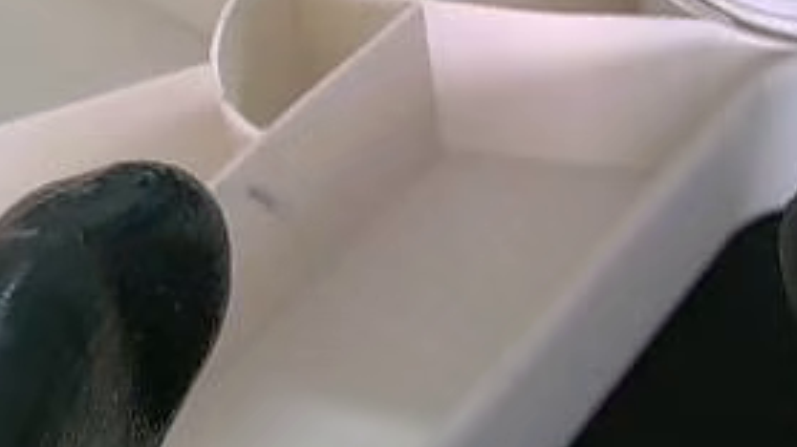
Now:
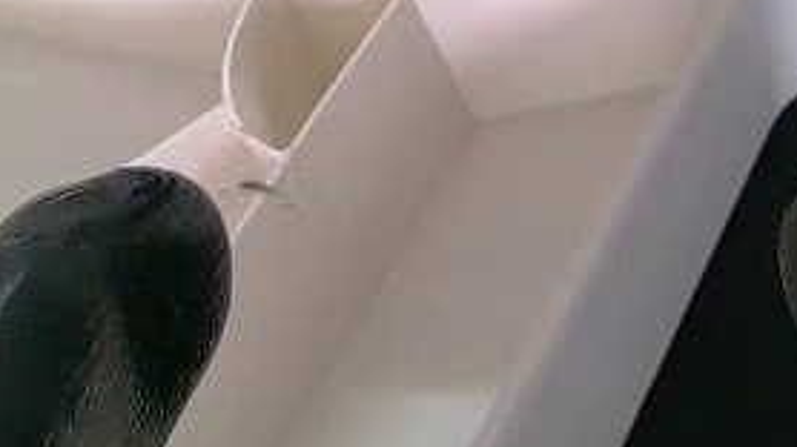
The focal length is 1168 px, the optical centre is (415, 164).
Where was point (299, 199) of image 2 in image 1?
[263, 182]
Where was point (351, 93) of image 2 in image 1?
[342, 91]
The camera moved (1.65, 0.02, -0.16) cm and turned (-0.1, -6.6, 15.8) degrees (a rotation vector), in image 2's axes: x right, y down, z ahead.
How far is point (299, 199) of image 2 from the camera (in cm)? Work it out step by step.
Match in image 1: (263, 182)
Lens distortion: small
Corrected for the turn = (263, 182) rotated by (0.1, 6.6, -15.8) degrees = (407, 202)
Shift in x = 407 − 299 = 108 px
Pixels from centre = 407 − 415 = -8 px
Depth = (focal length × move right − pixels from centre × move ahead) ÷ shift = (1168 × 1.65 − (-8) × (-0.16)) ÷ 108 = (1927.2 − 1.28) ÷ 108 = 1925.92 ÷ 108 = 17.8 cm
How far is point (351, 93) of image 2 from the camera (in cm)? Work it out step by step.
Match in image 1: (342, 91)
Lens distortion: small
Corrected for the turn = (342, 91) rotated by (0.1, 6.6, -15.8) degrees = (458, 93)
Shift in x = 458 − 351 = 107 px
Pixels from centre = 458 − 415 = 43 px
Depth = (focal length × move right − pixels from centre × move ahead) ÷ shift = (1168 × 1.65 − 43 × (-0.16)) ÷ 107 = (1927.2 − (-6.88)) ÷ 107 = 1934.08 ÷ 107 = 18.1 cm
